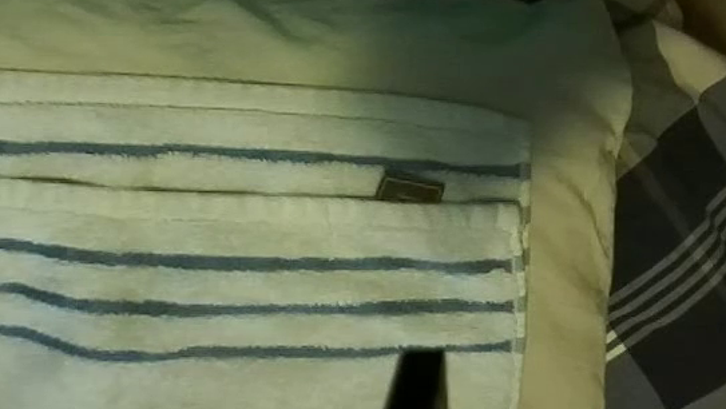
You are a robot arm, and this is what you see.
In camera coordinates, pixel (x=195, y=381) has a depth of 20 inches.
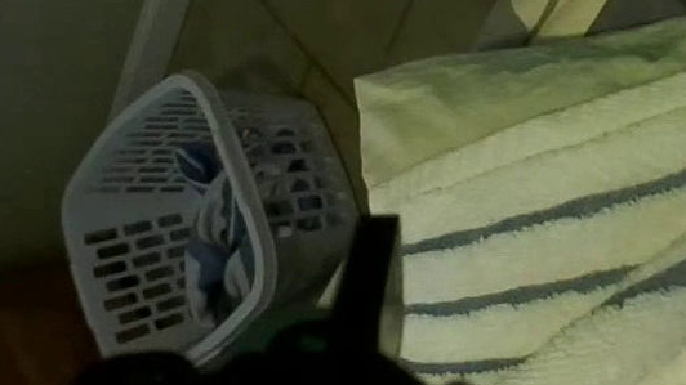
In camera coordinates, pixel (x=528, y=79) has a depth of 13 inches.
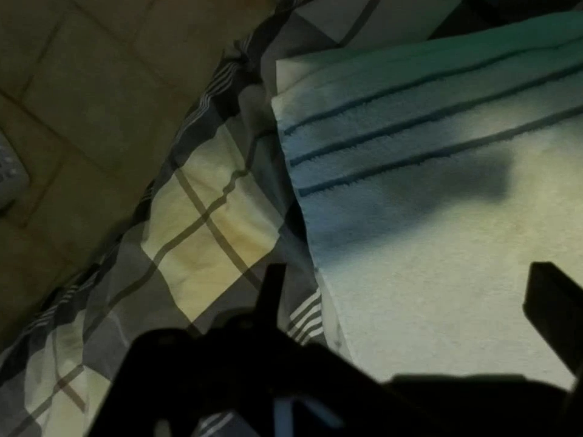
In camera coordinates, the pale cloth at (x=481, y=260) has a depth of 11 inches.
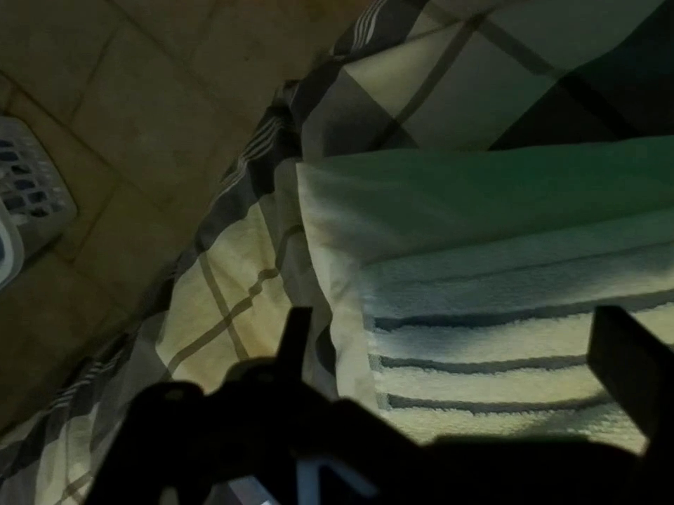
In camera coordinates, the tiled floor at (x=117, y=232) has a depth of 50 inches.
